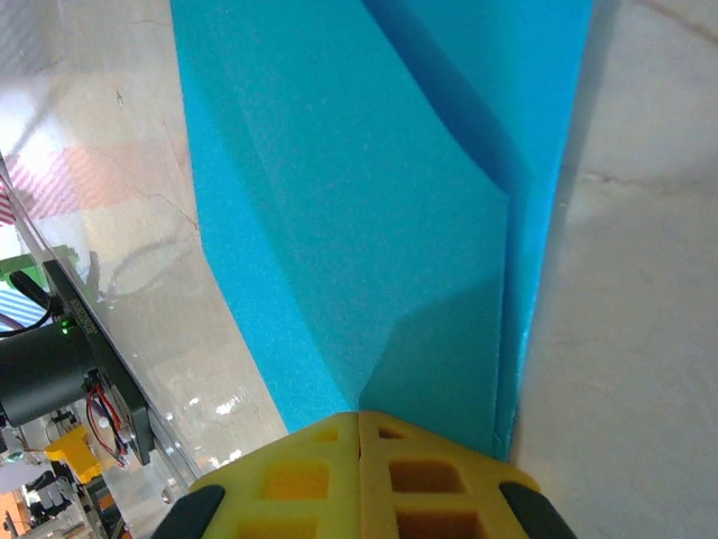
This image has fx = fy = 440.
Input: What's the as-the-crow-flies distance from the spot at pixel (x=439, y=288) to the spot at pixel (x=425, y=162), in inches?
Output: 0.7 in
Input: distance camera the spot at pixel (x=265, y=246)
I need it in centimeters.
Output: 10.0 cm
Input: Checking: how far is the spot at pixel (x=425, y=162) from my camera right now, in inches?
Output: 2.4 in
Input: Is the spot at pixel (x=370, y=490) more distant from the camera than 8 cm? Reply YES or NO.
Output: NO
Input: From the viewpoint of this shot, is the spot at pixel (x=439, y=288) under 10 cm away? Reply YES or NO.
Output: YES
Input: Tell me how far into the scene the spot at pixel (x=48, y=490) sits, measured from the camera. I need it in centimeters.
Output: 325.2 cm
